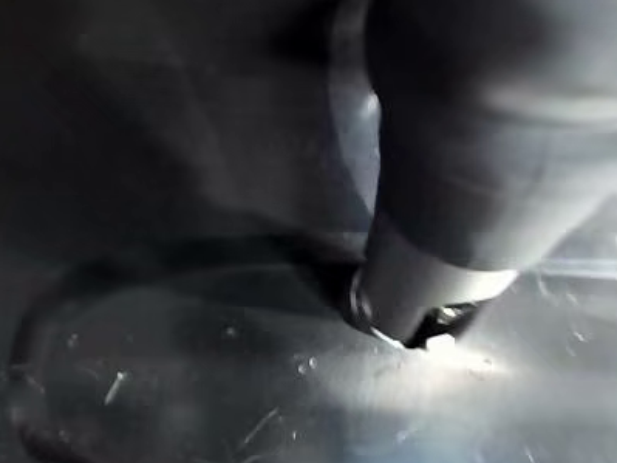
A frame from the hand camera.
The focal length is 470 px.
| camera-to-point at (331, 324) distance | 10.2 cm |
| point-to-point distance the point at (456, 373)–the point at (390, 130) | 6.4 cm |
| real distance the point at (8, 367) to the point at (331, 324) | 6.9 cm |
